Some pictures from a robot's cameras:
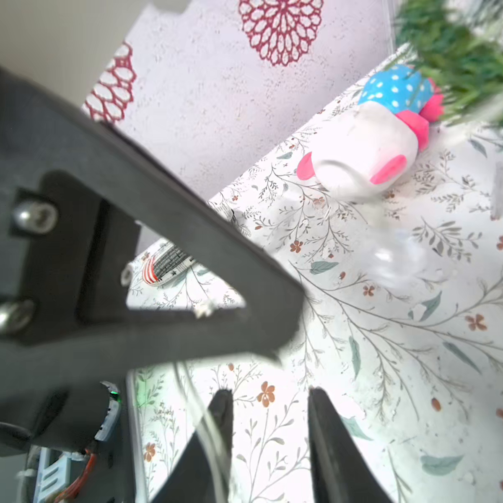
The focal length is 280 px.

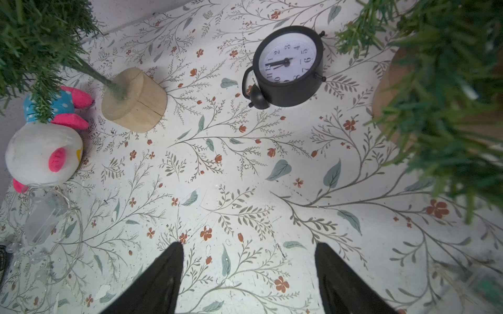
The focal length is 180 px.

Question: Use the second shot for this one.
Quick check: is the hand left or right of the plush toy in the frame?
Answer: right

